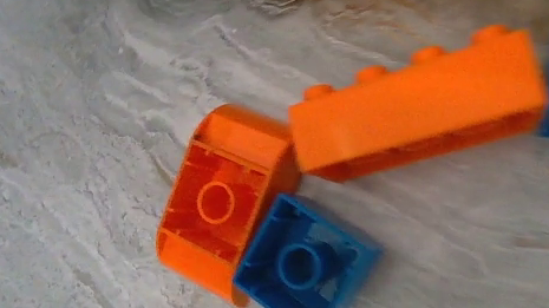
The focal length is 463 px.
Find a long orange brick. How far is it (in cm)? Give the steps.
Location: (421, 118)
Endpoints: (292, 137), (542, 70)
Span in the image = √((542 - 292)² + (137 - 70)²) = 259 px
True span ≈ 6.4 cm
Depth = focal length × true span / span in the image = 463 × 6.4 / 259 = 11.4 cm
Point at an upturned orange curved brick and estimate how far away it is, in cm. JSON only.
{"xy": [218, 201], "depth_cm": 14.6}
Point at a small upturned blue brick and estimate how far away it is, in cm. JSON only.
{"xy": [304, 267], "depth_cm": 14.0}
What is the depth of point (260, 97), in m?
0.166
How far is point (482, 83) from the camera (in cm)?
11.0
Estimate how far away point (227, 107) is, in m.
0.154
